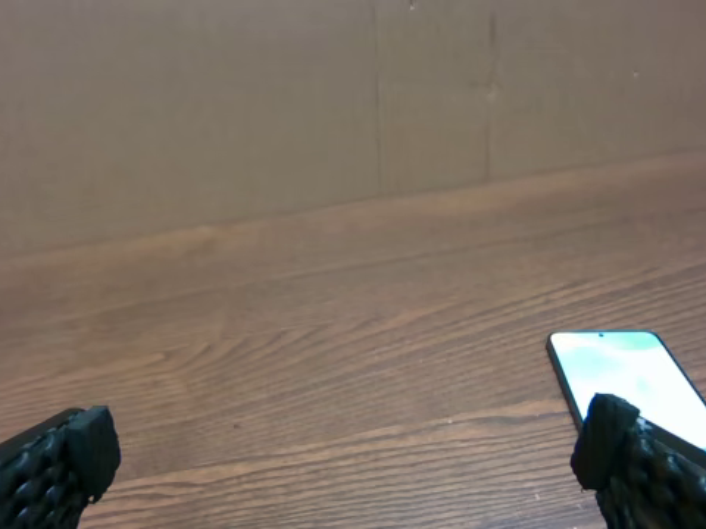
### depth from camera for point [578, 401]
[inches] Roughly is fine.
12 in

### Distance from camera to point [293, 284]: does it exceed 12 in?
yep

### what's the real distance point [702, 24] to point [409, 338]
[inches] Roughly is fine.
23 in

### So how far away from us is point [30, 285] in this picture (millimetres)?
503 mm

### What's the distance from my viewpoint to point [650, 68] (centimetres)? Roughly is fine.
63 cm

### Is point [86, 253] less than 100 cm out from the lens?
yep

